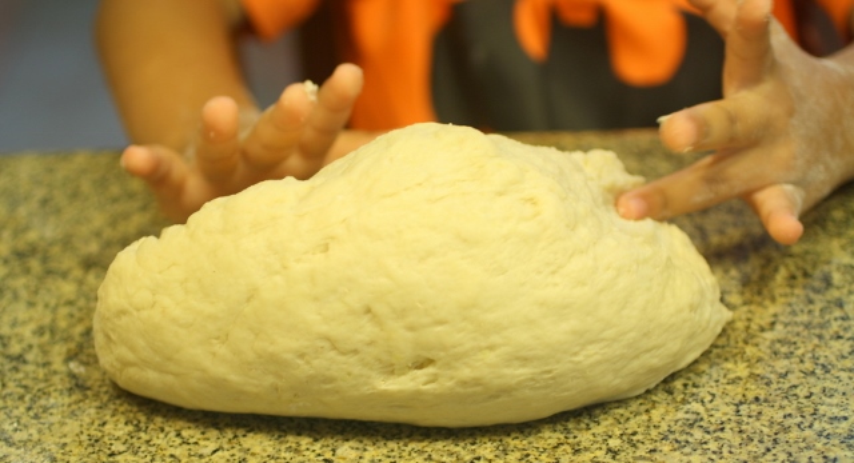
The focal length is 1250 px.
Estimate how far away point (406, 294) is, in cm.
51.7
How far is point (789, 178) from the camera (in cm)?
62.0
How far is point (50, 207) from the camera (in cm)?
75.3
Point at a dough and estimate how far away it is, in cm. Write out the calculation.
Pixel: (414, 290)
Opposite edges: (99, 311), (707, 274)
Size in pixels = √((707 - 99)² + (311 - 274)²) = 609 px
Actual size ≈ 26.0 cm
Depth = focal length × actual size / size in pixels = 1250 × 26.0 / 609 = 53.4 cm
